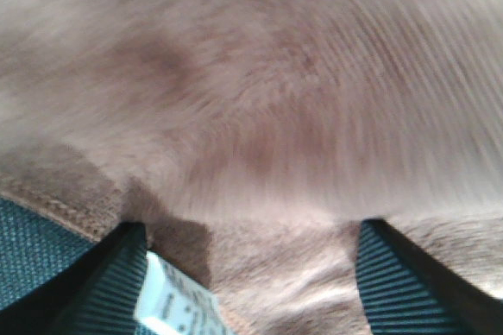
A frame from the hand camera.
The white tag @ [183, 313] lies roughly 2.4 cm from the fingertips.
In the camera picture, the vertical way to aim at the towel @ [261, 107] is up.
In this image, the depth of the towel @ [261, 107] is roughly 10.2 cm.
